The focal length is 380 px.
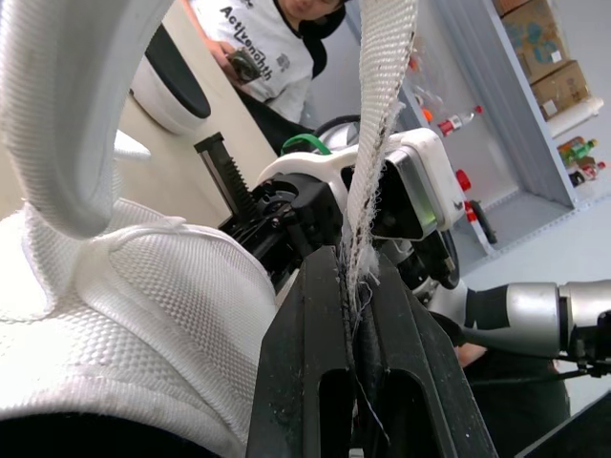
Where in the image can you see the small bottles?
(457, 123)

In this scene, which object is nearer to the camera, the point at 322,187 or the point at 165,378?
the point at 165,378

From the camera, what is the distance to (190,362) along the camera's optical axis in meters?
0.072

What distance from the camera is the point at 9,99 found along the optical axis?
0.052 metres

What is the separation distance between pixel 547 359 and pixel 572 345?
0.027m

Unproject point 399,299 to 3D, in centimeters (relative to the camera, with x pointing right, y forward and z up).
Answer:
(1.7, 7.1, -1.3)

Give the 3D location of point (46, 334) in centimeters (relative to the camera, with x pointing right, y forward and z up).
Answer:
(-4.4, 6.3, -1.8)

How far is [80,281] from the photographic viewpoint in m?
0.071

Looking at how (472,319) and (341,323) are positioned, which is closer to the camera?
(341,323)

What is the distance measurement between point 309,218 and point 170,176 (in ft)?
0.424

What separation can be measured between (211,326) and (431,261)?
12.3 cm

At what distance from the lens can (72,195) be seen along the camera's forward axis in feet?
0.202

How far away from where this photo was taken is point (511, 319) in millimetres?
323

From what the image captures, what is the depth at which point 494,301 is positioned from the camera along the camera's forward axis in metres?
0.336

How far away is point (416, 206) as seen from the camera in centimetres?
15.4

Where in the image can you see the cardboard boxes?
(535, 36)

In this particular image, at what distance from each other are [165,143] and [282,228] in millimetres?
150

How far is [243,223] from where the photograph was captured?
0.595 ft

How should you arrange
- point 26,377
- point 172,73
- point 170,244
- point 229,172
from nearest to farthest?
point 26,377, point 170,244, point 229,172, point 172,73
